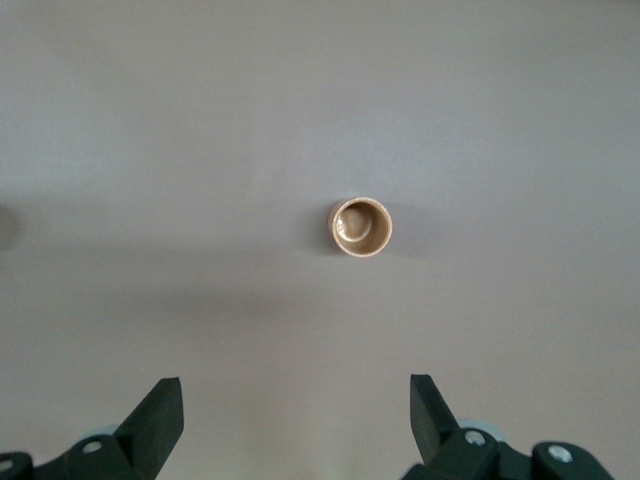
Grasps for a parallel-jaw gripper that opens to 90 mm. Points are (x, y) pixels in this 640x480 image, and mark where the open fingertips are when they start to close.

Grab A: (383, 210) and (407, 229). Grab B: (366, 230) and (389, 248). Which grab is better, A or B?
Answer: B

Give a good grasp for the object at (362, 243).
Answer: [[334, 208], [393, 228]]

